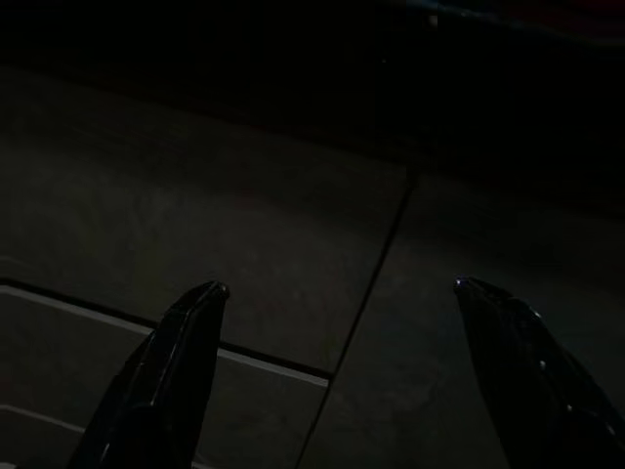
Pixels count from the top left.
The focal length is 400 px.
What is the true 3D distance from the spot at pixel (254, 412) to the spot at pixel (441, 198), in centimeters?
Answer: About 26.1 centimeters, straight-line.
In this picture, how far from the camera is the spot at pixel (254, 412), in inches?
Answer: I'd estimate 13.6 inches.
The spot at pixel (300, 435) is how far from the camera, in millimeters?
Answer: Close to 357 millimeters.
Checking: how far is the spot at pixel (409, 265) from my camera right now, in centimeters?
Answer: 21.9 centimeters, roughly.
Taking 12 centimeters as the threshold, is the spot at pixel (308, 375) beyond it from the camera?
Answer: Yes
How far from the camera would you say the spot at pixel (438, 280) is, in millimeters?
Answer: 221 millimeters or so.
